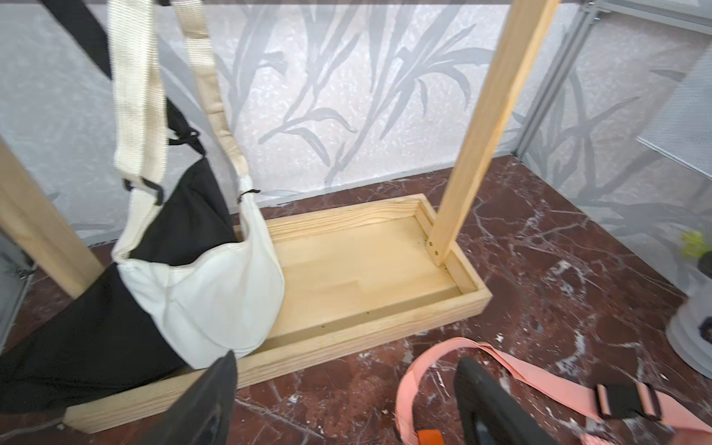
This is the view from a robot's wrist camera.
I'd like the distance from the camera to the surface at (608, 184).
72 centimeters

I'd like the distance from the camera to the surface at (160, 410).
36 centimeters

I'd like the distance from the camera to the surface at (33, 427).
34 centimeters

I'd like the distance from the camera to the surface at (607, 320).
53 centimeters

